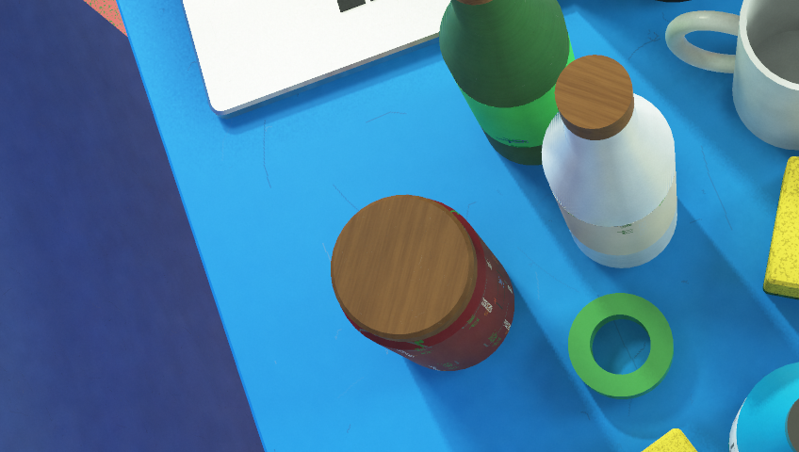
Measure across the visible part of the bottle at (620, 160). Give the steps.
Physical size ~ 5.8 cm
Edges: (543, 164), (674, 158)
Size in pixels = sqrt((674 - 543)**2 + (164 - 158)**2) = 131 px
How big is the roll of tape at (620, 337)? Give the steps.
Physical size ~ 5.6 cm
Edges: (620, 293), (620, 398)
Size in pixels = 398 - 293 = 105 px
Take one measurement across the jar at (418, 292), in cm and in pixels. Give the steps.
Physical size ~ 7.3 cm
Edges: (390, 350), (458, 213)
Size in pixels = sqrt((458 - 390)**2 + (350 - 213)**2) = 153 px
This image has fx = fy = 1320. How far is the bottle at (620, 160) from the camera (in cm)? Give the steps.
Depth = focal length * physical size / size in pixels = 1320 * 5.8 / 131 = 58.4 cm
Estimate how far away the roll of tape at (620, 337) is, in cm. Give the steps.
Depth = focal length * physical size / size in pixels = 1320 * 5.6 / 105 = 70.4 cm
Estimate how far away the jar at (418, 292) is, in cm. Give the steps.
Depth = focal length * physical size / size in pixels = 1320 * 7.3 / 153 = 63.0 cm
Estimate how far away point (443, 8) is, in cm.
76.7
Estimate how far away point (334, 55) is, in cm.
77.6
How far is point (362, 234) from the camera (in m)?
0.622
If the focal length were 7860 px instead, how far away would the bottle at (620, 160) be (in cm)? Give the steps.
Depth = focal length * physical size / size in pixels = 7860 * 5.8 / 131 = 348.0 cm
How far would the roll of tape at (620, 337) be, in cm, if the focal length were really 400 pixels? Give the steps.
Depth = focal length * physical size / size in pixels = 400 * 5.6 / 105 = 21.3 cm
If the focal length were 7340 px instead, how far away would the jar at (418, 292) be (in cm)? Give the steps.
Depth = focal length * physical size / size in pixels = 7340 * 7.3 / 153 = 350.2 cm
